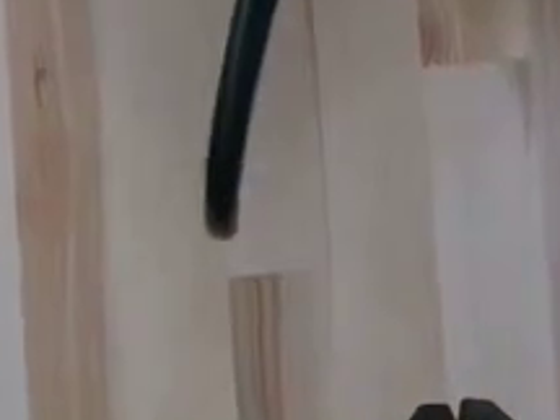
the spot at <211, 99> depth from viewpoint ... 0.362 metres
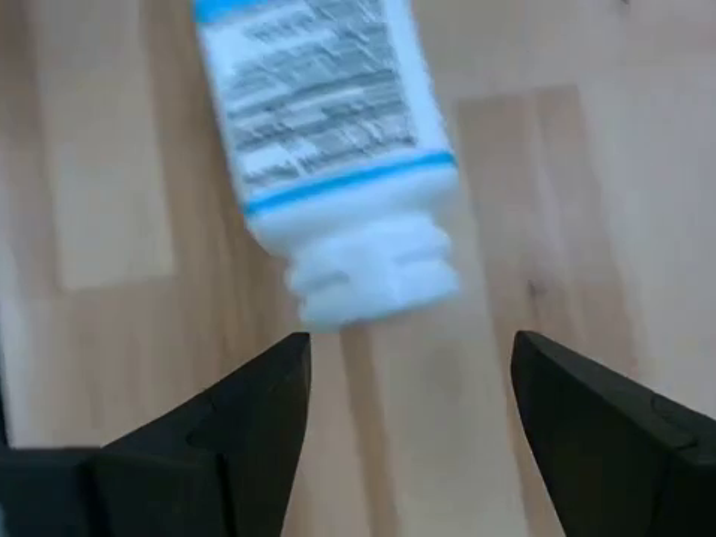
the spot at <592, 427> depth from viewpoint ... 0.073 metres
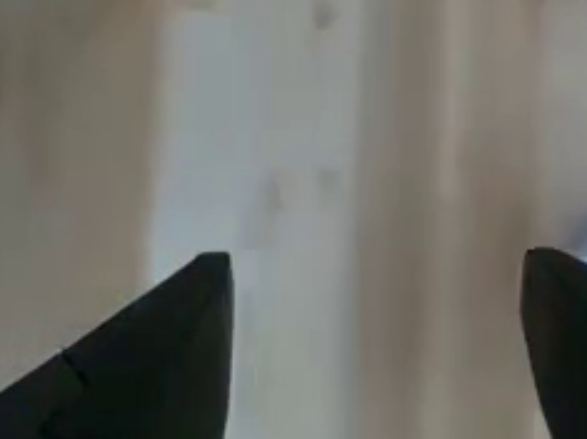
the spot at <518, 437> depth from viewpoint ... 0.355 metres
